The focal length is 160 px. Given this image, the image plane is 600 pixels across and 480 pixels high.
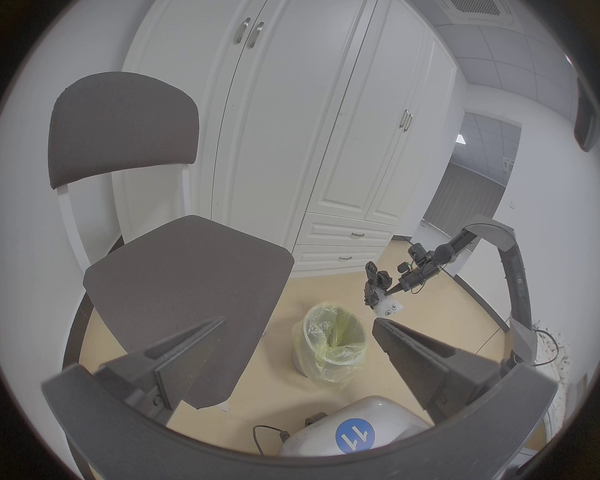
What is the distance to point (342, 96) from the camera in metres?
0.486

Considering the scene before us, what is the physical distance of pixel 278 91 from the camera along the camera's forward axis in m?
0.416

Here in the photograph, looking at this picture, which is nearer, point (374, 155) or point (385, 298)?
point (385, 298)

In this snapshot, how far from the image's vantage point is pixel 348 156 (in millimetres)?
652

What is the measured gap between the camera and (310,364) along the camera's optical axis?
398 millimetres

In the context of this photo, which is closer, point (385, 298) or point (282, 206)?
point (385, 298)

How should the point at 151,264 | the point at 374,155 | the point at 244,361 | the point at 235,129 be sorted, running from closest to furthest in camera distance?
the point at 244,361
the point at 151,264
the point at 235,129
the point at 374,155

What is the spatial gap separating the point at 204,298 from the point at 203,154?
0.467m

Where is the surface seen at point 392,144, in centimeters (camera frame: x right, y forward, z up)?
(47.5, 68.5, 49.4)

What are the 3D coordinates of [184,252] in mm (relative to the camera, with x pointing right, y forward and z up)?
(-250, 306, -27)

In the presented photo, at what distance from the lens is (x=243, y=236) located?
43.4 centimetres

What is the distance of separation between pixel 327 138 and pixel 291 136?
0.149 metres

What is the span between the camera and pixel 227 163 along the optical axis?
19.63 inches

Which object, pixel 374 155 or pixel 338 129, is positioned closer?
pixel 338 129

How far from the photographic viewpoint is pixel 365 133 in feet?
2.004

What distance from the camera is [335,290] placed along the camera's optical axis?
1000 mm

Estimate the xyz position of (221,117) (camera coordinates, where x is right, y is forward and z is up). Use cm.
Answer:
(-25.0, 40.4, 39.1)

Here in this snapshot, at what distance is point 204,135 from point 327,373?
813 mm

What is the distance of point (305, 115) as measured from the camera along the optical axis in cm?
49.5

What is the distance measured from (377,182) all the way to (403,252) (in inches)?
63.46

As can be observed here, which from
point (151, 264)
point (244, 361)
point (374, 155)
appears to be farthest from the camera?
point (374, 155)

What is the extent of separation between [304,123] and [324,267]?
806mm

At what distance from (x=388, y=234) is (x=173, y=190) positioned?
1.283 metres
